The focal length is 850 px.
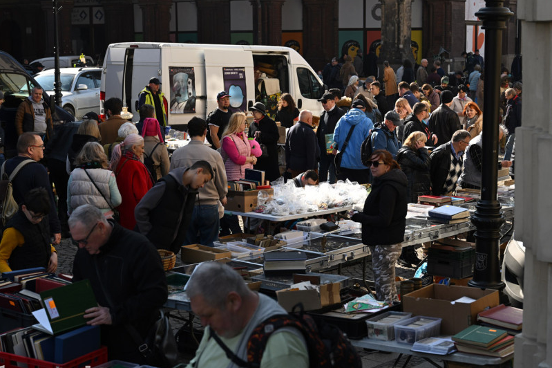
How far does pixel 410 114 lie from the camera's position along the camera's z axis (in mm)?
13826

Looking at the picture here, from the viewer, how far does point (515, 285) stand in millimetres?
7947

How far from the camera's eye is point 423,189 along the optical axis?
10.8 meters

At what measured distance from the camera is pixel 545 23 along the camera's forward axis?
197 inches

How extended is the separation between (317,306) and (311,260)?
1.59 metres

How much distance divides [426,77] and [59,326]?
23443mm

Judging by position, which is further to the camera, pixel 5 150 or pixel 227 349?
pixel 5 150

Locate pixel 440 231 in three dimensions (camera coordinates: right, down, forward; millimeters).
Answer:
(1846, 532, 9466)

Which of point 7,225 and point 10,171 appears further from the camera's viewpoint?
point 10,171

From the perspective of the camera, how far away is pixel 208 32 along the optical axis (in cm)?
3708

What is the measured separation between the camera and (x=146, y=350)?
5596mm

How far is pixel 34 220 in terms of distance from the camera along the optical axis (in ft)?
23.1

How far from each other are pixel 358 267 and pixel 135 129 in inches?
133

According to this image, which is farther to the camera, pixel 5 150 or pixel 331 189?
pixel 5 150

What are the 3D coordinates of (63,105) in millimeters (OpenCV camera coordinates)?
(-5553, -2048, 22255)

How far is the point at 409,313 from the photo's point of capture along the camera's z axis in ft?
20.7

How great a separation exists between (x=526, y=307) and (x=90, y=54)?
37.5 m

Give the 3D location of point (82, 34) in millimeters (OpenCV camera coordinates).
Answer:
(-9233, -7111, 40633)

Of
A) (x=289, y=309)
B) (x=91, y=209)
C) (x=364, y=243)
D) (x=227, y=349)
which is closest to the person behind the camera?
(x=227, y=349)

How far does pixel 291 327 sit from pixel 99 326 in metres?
2.25

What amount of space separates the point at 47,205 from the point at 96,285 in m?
1.52

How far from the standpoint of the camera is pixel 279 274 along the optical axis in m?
7.66

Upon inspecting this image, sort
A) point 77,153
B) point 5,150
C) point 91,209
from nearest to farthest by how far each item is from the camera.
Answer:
point 91,209, point 77,153, point 5,150
